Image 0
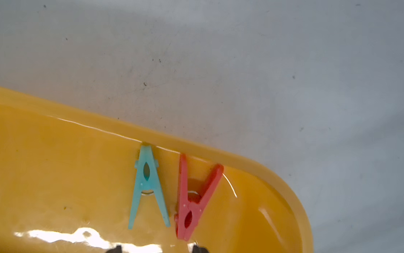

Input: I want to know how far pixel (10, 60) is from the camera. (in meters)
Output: About 0.146 m.
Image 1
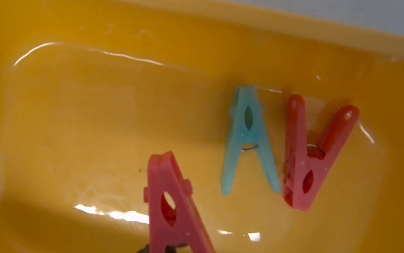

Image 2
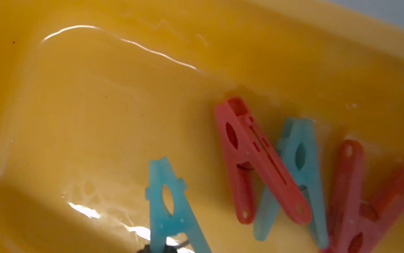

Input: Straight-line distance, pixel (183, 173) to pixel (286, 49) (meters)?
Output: Around 0.072 m.
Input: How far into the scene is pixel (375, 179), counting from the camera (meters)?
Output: Roughly 0.128 m from the viewpoint.
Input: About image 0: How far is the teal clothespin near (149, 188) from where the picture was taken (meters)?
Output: The depth is 0.167 m.
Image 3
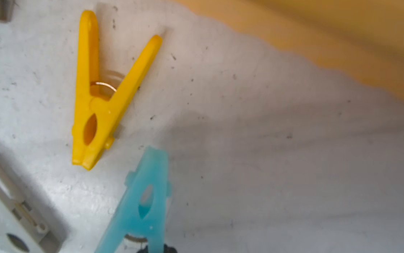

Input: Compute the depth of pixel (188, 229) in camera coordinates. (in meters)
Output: Depth: 0.110 m.
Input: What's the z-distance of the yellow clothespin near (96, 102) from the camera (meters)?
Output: Maybe 0.087 m.
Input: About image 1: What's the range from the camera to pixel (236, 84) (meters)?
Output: Its depth is about 0.139 m.
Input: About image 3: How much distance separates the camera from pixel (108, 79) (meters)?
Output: Somewhere near 0.097 m.
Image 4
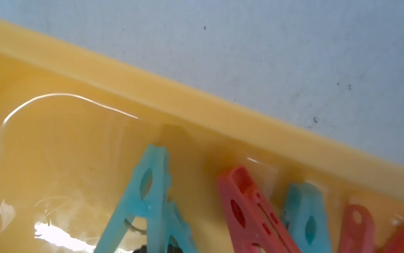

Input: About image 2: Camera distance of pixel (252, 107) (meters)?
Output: 0.125 m.
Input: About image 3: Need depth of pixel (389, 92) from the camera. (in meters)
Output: It's 0.110 m away.
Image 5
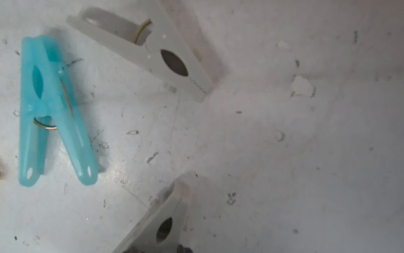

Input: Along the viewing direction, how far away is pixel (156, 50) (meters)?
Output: About 0.083 m.
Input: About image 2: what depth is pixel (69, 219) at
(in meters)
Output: Close to 0.129 m.
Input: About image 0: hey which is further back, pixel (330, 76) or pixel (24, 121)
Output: Pixel (330, 76) is the more distant one.
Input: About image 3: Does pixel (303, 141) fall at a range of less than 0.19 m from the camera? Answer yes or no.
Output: Yes
